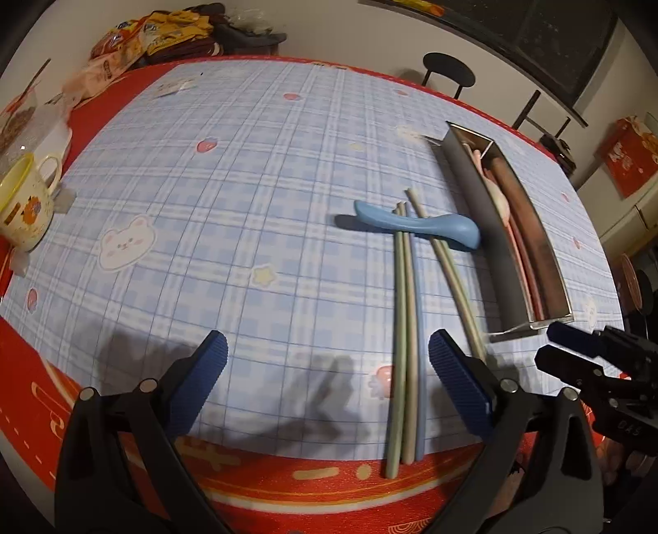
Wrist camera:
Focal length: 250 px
The blue spoon at (415, 225) lies at roughly 21.5 cm from the camera.
From the viewpoint of this photo, the spot at pixel (246, 185) is 22.0 cm away.
The distance between the lens and the metal tray at (473, 196) is 25.0 cm.
From the spot at pixel (244, 350) to the blue spoon at (415, 225) it is 17.2 cm.
In this image, the depth of the spot at pixel (303, 149) is roughly 25.7 cm.
Of the spot at pixel (523, 170) and the spot at pixel (457, 279), the camera is closer to the spot at pixel (457, 279).
The actual distance between the metal tray at (473, 196) and the spot at pixel (457, 279) is close to 11.3 cm.
The spot at pixel (473, 237) and the spot at pixel (342, 300) are 14.6 cm apart.
